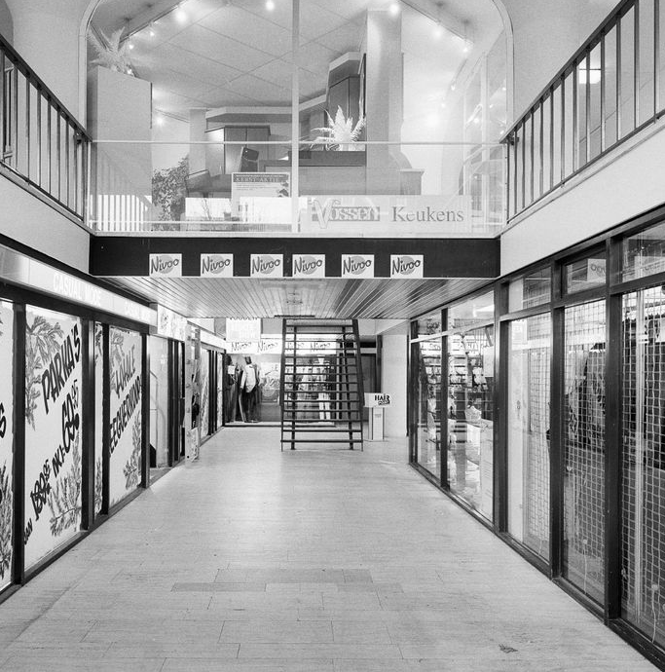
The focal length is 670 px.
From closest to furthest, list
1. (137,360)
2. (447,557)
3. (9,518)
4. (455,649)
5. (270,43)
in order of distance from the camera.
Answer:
(455,649), (9,518), (447,557), (137,360), (270,43)

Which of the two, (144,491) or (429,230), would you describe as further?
(144,491)

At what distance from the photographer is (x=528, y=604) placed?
4505mm

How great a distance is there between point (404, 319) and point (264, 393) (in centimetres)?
732

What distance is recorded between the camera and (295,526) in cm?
667

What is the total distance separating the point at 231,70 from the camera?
10.7 meters

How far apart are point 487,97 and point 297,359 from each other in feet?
29.3

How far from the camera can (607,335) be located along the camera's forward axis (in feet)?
14.1

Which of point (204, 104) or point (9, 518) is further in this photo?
point (204, 104)

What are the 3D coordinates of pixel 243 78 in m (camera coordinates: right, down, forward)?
(-1.47, -4.22, 11.10)

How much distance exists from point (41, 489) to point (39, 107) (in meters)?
2.93

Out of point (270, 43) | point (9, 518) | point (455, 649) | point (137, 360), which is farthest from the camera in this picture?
point (270, 43)

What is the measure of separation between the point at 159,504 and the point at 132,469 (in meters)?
0.69

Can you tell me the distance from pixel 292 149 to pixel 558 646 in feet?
15.7

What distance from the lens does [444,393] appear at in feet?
28.7

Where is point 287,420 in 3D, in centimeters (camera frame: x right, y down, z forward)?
(-96, 179, 1397)

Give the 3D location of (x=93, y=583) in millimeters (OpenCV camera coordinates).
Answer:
(-1771, 1839, 4764)

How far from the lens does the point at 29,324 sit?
4881mm

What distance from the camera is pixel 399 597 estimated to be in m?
4.59

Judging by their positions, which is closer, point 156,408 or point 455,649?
point 455,649

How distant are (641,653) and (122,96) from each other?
6.45m

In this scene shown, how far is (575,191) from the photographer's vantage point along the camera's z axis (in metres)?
4.67

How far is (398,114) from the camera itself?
844 centimetres
